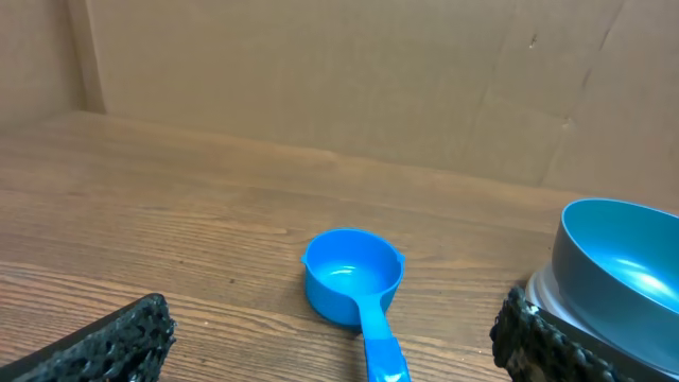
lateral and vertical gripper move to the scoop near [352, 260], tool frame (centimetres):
right by 1.3, then down by 14.3
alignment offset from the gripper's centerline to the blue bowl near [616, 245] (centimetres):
right by 28.2, then down by 13.0
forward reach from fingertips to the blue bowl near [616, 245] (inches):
8.6
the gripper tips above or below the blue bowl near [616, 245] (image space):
below
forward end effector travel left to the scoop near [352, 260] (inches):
8.3
